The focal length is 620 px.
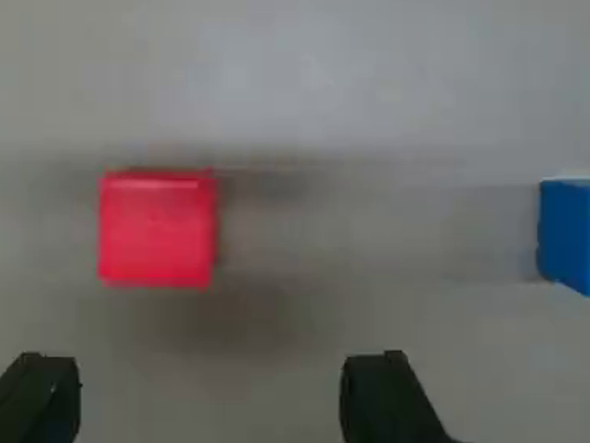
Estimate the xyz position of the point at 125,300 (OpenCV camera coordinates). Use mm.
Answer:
(-90, 41, 324)

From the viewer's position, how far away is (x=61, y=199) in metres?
0.314

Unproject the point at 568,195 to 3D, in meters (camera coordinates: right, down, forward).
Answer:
(0.129, -0.013, 0.299)

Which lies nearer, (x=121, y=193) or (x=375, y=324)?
(x=121, y=193)

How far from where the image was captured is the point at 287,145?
0.316m

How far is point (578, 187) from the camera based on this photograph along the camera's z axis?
0.292 meters

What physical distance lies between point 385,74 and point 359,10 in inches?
1.36

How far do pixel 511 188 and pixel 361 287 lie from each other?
9.2 cm

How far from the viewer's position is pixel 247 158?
0.316 metres

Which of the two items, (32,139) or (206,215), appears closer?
(206,215)

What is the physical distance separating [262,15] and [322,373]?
18.9 centimetres

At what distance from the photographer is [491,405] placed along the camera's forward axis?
34.1 centimetres

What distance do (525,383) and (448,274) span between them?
0.072 metres

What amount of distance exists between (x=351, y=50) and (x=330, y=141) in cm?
4.7

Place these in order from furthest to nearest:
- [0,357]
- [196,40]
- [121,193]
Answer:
[0,357], [196,40], [121,193]

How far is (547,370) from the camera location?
1.116 feet

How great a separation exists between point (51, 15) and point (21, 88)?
1.61 inches

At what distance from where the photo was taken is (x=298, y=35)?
1.008 ft

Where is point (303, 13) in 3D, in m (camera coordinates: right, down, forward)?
(0.004, -0.105, 0.306)

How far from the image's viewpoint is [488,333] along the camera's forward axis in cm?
33.6

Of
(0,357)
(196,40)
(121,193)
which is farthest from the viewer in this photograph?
(0,357)

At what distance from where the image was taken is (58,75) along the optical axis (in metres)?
0.304
